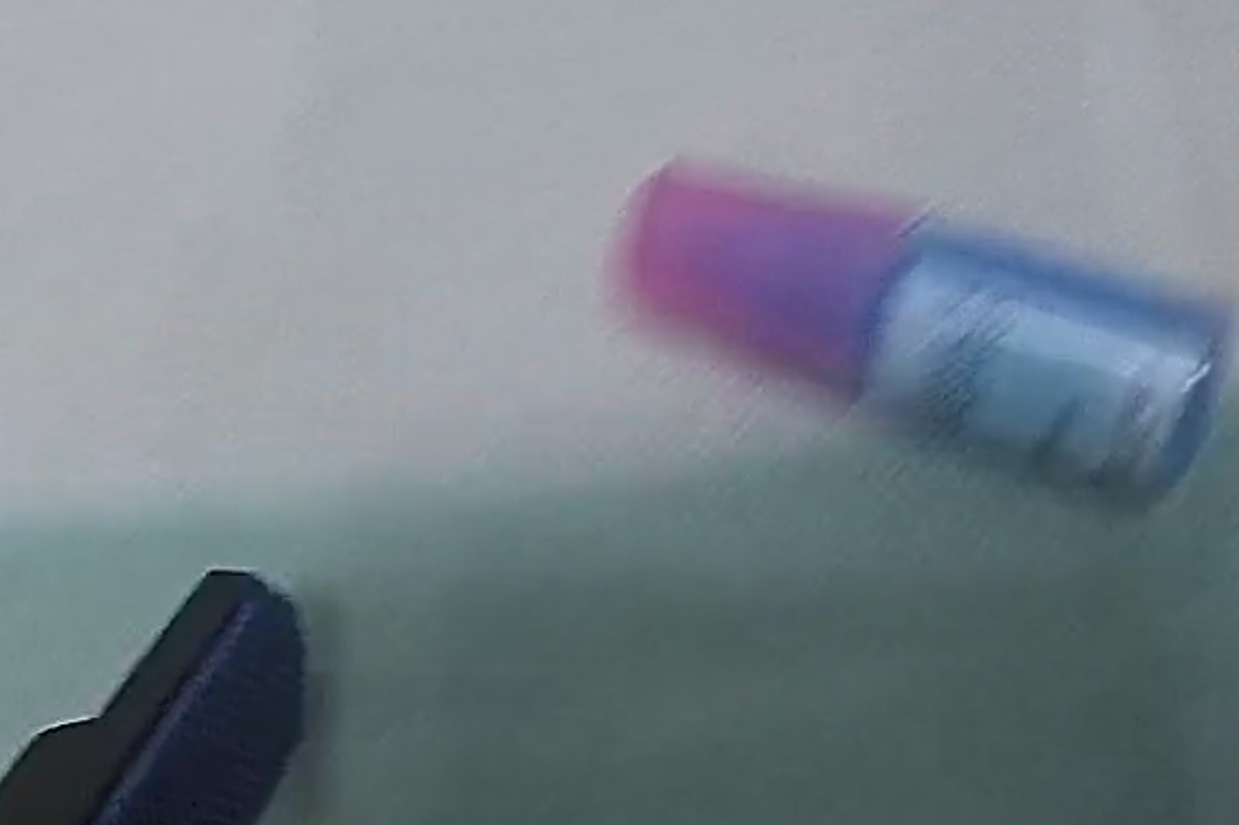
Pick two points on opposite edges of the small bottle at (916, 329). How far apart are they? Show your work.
Actual size ≈ 1.9 cm
Edge pixels: (890, 421), (948, 224)
Size in the image = √((948 - 890)² + (421 - 224)²) = 205 px
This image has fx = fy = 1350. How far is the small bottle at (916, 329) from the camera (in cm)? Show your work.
Depth = focal length · actual size / size in the image = 1350 · 1.9 / 205 = 12.5 cm
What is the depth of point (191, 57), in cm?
15.8
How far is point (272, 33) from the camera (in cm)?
15.9
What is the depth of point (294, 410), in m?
0.134
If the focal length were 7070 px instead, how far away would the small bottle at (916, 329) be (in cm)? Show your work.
Depth = focal length · actual size / size in the image = 7070 · 1.9 / 205 = 65.5 cm
